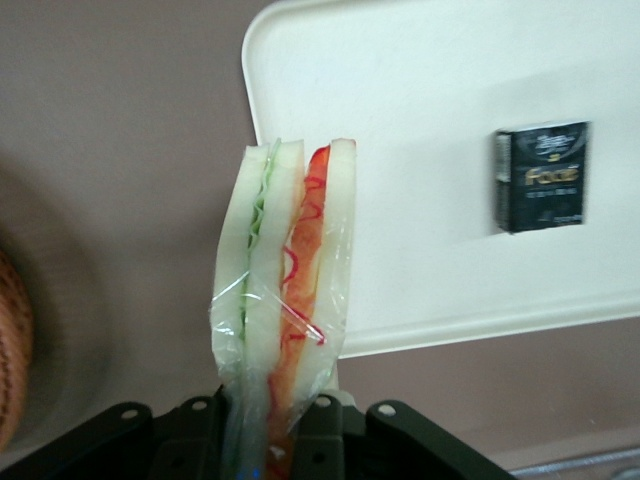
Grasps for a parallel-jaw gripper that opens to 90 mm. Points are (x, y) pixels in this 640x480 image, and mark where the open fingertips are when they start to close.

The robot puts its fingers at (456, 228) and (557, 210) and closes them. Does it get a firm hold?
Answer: No

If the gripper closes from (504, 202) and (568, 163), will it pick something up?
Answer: No

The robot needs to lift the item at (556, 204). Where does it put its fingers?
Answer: [[484, 184], [589, 168]]

